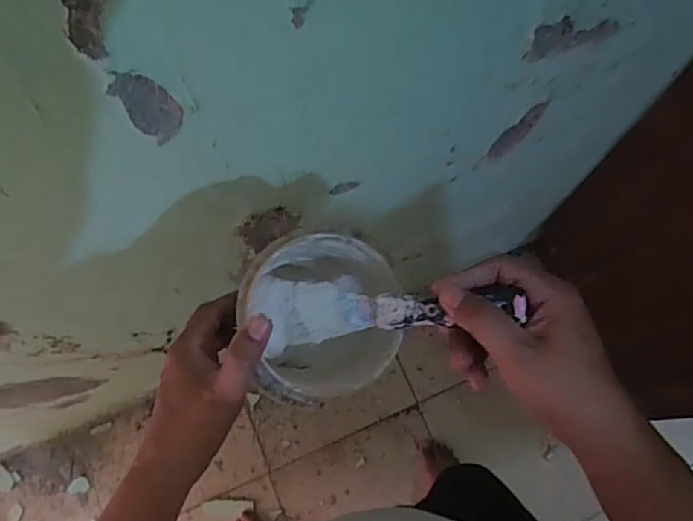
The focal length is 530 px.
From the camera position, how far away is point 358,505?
1272mm

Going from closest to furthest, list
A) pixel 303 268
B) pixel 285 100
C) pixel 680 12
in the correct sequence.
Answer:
pixel 303 268 → pixel 285 100 → pixel 680 12

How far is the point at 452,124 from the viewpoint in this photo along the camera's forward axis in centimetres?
64.7

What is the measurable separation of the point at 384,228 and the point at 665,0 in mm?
462

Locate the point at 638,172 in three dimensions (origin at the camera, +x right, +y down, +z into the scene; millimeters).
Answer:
(551, -166, 1001)

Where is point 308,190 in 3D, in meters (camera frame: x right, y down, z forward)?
(-0.046, -0.086, 0.657)

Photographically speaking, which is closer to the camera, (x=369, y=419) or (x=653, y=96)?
(x=653, y=96)

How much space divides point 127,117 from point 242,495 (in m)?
1.109

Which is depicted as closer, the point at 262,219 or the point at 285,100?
the point at 285,100

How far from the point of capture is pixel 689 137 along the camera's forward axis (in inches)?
33.62

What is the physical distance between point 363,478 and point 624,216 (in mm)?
847

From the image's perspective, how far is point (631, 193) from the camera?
3.406 feet

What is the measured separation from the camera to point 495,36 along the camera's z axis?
1.739 ft

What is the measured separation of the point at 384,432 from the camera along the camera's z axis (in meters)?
1.331

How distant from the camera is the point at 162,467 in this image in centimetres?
35.1

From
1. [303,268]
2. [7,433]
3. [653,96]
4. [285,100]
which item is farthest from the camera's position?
[7,433]

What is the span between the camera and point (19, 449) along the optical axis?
1301 millimetres

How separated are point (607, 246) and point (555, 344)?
100.8 cm

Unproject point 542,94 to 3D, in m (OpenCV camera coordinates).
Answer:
(0.250, -0.211, 0.676)

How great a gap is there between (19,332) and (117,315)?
12.0 centimetres

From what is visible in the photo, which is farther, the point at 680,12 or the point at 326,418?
the point at 326,418

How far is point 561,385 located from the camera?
0.316 metres

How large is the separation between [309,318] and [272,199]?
0.274 metres
